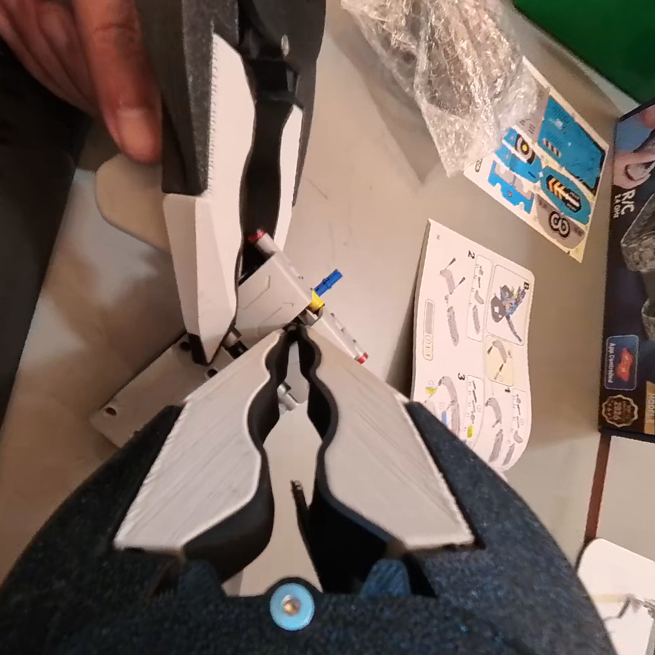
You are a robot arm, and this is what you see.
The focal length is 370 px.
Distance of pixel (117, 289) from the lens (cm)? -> 19.2 cm
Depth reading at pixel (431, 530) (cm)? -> 6.3 cm
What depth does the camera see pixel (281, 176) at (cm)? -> 16.3 cm
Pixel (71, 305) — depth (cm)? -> 18.0 cm
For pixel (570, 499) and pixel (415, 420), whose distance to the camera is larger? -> pixel (570, 499)
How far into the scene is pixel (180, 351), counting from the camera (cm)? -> 15.7 cm
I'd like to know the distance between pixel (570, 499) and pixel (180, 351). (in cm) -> 40.2 cm
